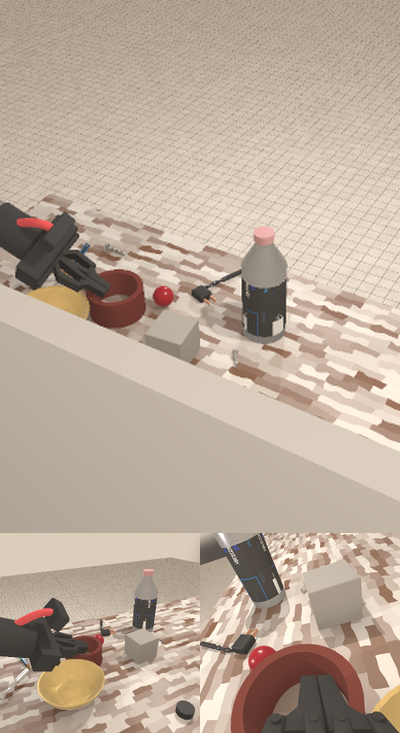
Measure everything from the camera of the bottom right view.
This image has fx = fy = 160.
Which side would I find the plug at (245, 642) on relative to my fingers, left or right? Left.
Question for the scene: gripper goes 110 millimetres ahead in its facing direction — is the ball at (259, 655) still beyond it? No.
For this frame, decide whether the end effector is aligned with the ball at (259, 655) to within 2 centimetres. No.
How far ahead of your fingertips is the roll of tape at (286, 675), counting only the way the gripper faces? 5.0 centimetres in the pointing direction.
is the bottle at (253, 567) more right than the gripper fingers No.
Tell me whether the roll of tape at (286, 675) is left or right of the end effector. I'd say left.
